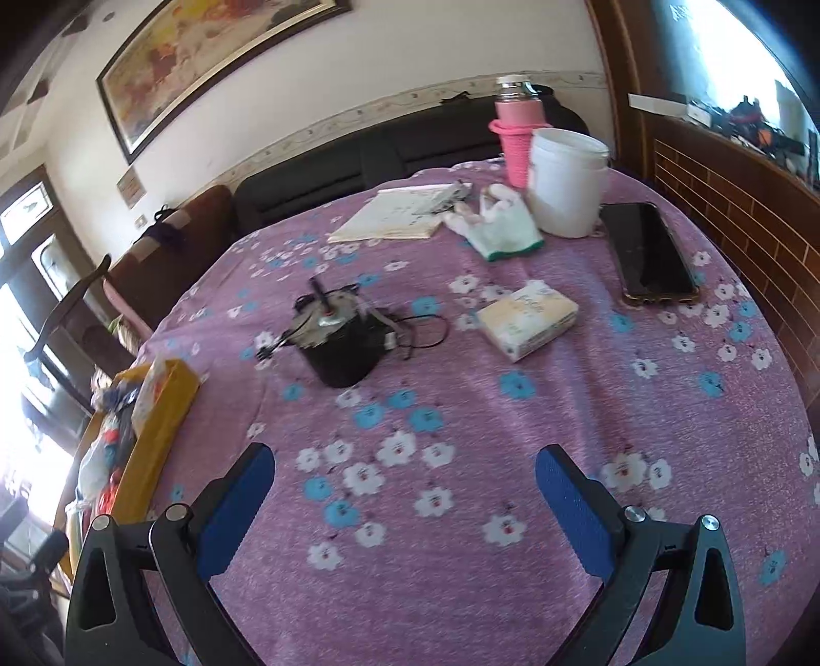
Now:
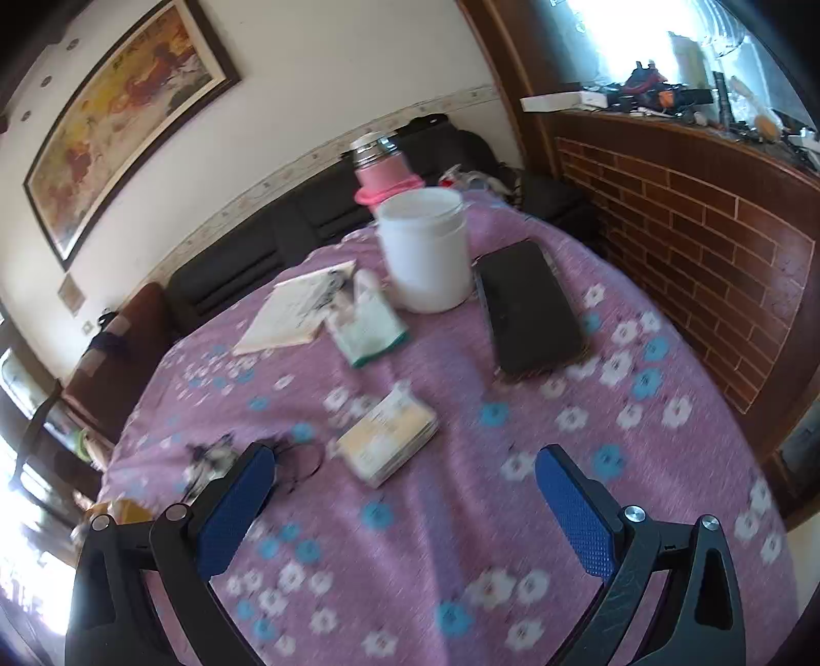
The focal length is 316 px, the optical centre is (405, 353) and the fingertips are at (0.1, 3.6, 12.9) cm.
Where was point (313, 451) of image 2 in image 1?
[438, 324]
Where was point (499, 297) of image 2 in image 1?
[624, 237]
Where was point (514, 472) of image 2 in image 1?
[642, 371]
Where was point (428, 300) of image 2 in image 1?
[560, 223]
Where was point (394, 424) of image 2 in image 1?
[540, 306]
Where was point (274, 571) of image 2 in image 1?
[372, 442]
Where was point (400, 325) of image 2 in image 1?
[538, 234]
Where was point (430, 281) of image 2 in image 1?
[568, 206]
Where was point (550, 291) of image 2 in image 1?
[667, 245]
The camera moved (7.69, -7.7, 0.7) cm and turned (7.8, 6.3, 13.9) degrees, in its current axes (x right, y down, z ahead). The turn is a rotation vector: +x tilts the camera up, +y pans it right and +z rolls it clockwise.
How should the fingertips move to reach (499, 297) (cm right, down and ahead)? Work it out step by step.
Same point in image 1: (624, 237)
Lens distortion: too large to triangulate
Estimated depth: about 27.7 cm
Right of the camera: about 8.6 cm
Down from the camera: about -5.2 cm
From the fingertips = (right, down, depth) - fingertips = (8.6, -5.2, 27.7) - (0.1, 3.6, 12.9) = (8.5, -8.8, 14.8) cm
Between the fingers? no
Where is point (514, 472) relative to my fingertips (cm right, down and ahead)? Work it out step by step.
Same point in image 1: (642, 371)
Lens distortion: too large to triangulate
Estimated depth: about 18.4 cm
Right of the camera: about 7.0 cm
Down from the camera: about 7.6 cm
From the fingertips = (right, down, depth) - fingertips = (7.0, 7.6, 18.4) - (0.1, 3.6, 12.9) = (6.9, 4.0, 5.5) cm
Between the fingers? no
